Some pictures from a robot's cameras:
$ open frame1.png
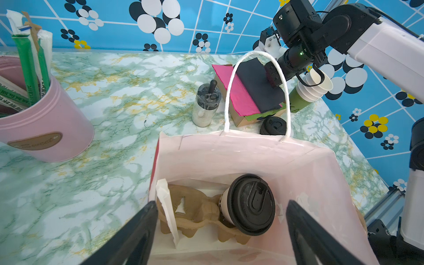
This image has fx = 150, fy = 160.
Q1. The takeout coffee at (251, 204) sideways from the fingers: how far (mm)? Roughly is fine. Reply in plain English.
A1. From here, 52 millimetres right.

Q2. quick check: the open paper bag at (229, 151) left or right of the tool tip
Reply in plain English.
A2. Right!

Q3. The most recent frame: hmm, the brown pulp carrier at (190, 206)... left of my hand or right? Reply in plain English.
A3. Should be left.

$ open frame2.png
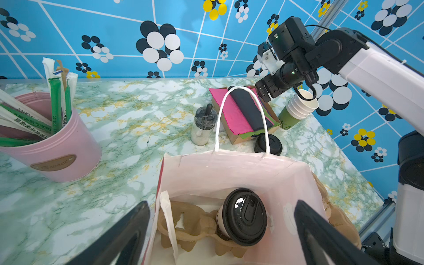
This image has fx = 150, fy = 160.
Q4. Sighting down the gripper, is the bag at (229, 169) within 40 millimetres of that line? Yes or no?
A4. No.

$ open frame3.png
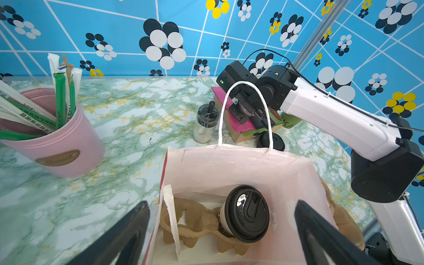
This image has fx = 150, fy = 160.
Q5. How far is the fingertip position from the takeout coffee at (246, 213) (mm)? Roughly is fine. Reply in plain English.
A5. About 206 millimetres straight-line.

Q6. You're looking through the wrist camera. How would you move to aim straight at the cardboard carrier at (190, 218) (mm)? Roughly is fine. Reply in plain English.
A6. The offset is 68 millimetres left and 251 millimetres down.

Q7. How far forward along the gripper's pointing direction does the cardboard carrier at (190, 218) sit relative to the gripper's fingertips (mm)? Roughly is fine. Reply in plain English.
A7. The cardboard carrier at (190, 218): 153 millimetres.

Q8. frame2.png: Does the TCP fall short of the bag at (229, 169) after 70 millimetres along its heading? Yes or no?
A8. Yes.

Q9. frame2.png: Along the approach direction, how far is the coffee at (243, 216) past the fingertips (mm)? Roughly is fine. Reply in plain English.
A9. Approx. 106 millimetres.

